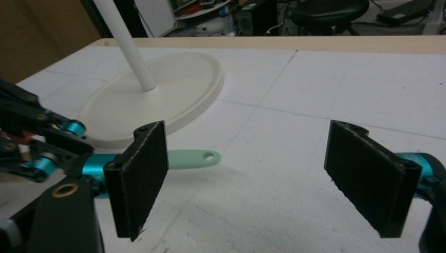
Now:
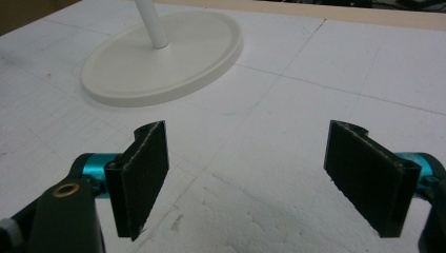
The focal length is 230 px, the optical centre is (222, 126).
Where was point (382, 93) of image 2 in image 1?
[347, 115]
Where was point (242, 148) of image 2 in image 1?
[223, 178]
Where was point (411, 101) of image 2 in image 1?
[373, 121]
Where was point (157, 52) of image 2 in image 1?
[146, 94]
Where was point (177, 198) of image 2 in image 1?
[164, 232]
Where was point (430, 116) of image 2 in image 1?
[390, 134]
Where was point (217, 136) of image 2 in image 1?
[200, 169]
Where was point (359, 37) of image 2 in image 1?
[327, 65]
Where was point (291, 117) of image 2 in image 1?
[267, 145]
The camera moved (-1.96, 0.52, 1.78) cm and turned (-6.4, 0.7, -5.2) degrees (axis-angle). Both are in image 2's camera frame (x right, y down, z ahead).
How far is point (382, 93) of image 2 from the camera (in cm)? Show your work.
Match in image 1: (347, 115)
Lens distortion: small
With the camera's turn undone = (347, 115) rotated by (6.4, -0.7, 5.2) degrees = (346, 101)
Disparity in x = 346 - 382 = -36 px
Pixels from centre = 346 - 222 = 124 px
Depth = (focal length * move right - pixels from centre * move ahead) / disparity = (230 * (-1.96) - 124 * 1.78) / (-36) = (-450.8 - 220.72) / (-36) = -671.52 / (-36) = 18.7 cm
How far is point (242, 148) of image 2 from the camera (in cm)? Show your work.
Match in image 1: (223, 178)
Lens distortion: small
With the camera's turn undone = (223, 178) rotated by (6.4, -0.7, 5.2) degrees = (217, 151)
Disparity in x = 217 - 242 = -25 px
Pixels from centre = 217 - 222 = -5 px
Depth = (focal length * move right - pixels from centre * move ahead) / disparity = (230 * (-1.96) - (-5) * 1.78) / (-25) = (-450.8 - (-8.9)) / (-25) = -441.9 / (-25) = 17.7 cm
